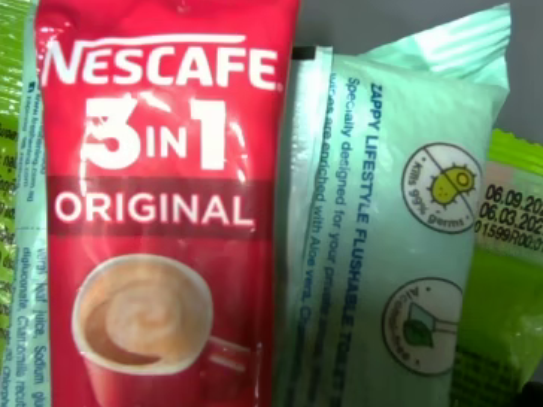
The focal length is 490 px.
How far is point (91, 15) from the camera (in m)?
0.06
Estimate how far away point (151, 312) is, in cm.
6.2
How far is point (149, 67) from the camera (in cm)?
6.2
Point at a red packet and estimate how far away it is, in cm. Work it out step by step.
Position in the image: (163, 42)
Edge pixels: (49, 238), (270, 238)
Span in pixels = 270 − 49 = 221 px
Physical span ≈ 2.9 cm
Depth = focal length × physical span / span in pixels = 490 × 2.9 / 221 = 6.4 cm
